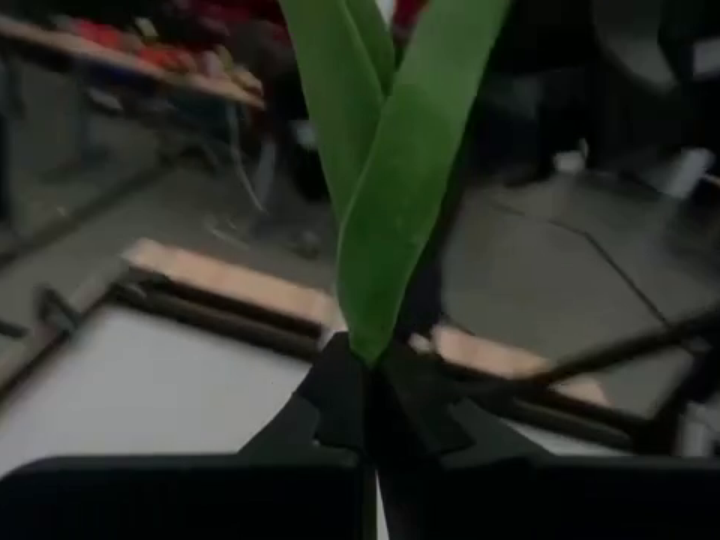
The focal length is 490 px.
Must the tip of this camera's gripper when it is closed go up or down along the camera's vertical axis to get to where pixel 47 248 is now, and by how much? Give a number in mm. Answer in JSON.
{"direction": "up", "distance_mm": 124}

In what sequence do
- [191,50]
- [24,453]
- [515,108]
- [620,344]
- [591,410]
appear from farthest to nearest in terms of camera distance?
[191,50]
[591,410]
[620,344]
[24,453]
[515,108]

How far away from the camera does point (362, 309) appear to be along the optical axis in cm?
8.9

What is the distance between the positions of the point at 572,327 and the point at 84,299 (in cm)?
284.2

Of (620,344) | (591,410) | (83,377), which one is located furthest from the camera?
(591,410)

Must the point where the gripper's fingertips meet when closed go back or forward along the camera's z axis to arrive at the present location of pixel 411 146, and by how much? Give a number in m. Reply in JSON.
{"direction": "back", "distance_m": 0.026}

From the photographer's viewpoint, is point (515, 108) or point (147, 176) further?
point (147, 176)

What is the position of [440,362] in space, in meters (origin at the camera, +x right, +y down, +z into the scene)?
(0.111, 0.130, 0.691)

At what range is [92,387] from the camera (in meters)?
0.484

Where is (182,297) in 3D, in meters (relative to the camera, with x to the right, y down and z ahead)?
(-0.244, 0.038, 0.648)

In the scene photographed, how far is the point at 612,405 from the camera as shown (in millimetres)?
731

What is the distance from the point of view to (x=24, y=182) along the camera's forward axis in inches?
104.77

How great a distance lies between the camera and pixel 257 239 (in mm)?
2874

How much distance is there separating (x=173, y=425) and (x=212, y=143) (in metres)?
3.482

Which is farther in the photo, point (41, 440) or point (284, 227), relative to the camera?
point (284, 227)

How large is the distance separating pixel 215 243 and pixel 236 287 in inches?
81.44

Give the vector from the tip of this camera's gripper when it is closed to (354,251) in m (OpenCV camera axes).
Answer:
(-0.003, -0.023, -0.023)

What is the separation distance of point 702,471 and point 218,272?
2.467ft

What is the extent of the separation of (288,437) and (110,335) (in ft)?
1.901

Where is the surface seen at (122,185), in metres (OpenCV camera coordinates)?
(-1.521, -0.542, 2.997)

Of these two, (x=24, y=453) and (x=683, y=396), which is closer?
(x=24, y=453)

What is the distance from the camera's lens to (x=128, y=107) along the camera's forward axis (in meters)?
4.234

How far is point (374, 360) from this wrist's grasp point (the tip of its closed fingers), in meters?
0.020

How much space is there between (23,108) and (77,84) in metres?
1.119

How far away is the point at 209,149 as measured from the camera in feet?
11.903

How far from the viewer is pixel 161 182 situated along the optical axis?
10.546ft

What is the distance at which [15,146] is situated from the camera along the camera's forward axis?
3.023 metres
